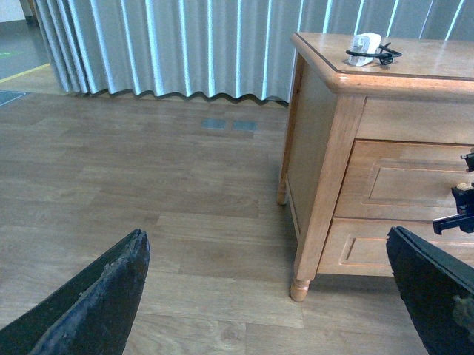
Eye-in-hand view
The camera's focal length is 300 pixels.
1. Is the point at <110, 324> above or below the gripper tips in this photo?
Below.
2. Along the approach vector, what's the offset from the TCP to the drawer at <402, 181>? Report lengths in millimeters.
326 millimetres.
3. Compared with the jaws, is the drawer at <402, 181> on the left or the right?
Right.
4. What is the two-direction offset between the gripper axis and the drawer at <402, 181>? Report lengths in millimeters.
255 millimetres right, 167 millimetres down.
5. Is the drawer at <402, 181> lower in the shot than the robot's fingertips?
No.
